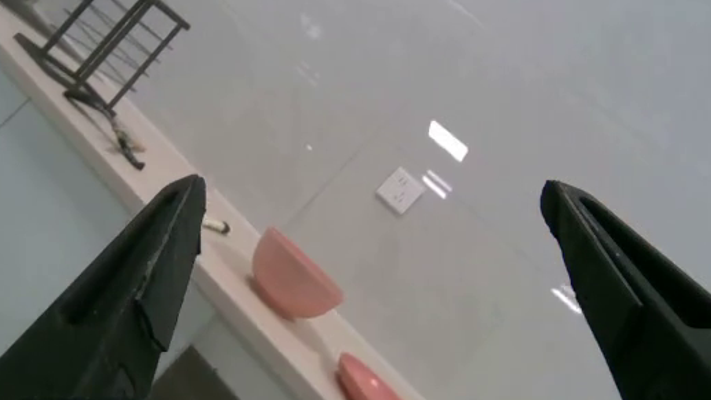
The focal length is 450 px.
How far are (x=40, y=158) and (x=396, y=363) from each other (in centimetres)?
76.9

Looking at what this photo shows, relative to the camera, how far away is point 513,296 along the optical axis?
3.233ft

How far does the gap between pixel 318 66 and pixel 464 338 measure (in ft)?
2.491

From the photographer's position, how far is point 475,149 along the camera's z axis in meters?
1.072

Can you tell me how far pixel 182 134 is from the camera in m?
1.198

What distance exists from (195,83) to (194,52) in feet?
0.313

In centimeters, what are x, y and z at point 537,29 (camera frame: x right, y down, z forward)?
(44.4, -41.9, 111.3)

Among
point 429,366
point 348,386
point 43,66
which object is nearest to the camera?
point 348,386

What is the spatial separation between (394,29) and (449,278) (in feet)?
2.125

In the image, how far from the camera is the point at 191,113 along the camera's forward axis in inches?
47.57

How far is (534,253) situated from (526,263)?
0.092ft

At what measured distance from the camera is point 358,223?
107.4 centimetres

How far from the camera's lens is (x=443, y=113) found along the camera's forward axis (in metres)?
1.103

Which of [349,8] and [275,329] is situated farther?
[349,8]

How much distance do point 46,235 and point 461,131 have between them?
33.93 inches

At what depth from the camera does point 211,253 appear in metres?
0.566

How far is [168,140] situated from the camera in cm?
118.1

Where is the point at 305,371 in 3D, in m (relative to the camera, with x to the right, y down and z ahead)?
(-0.051, 0.176, 0.462)

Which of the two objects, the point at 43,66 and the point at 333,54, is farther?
the point at 333,54

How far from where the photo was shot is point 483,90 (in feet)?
3.610

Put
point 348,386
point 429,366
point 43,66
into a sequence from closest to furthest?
point 348,386
point 43,66
point 429,366

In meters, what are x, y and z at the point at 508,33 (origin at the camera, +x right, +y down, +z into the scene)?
(0.377, -0.413, 1.124)

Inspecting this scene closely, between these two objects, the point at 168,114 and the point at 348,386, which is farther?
the point at 168,114
